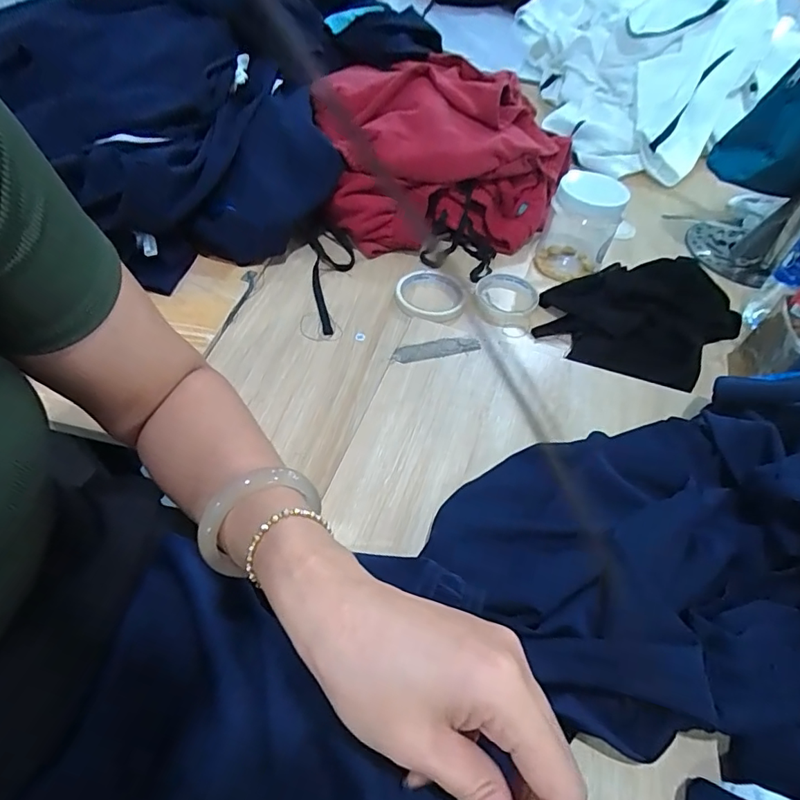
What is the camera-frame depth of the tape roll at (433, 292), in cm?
66.6
